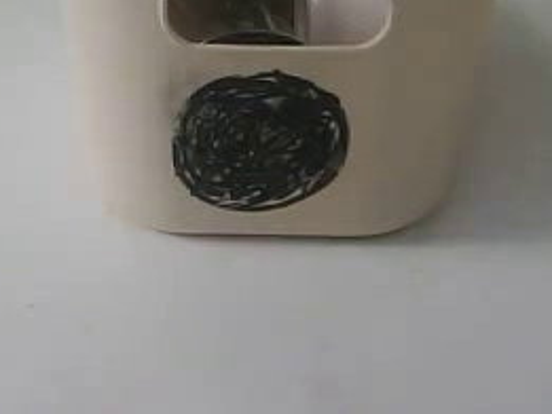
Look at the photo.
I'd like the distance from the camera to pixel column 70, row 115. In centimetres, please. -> 51.1 cm
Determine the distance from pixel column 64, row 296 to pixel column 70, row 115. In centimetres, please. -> 14.4 cm
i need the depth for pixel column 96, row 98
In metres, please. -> 0.383 m
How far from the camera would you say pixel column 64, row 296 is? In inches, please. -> 15.5 in
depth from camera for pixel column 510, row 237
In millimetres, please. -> 437 mm
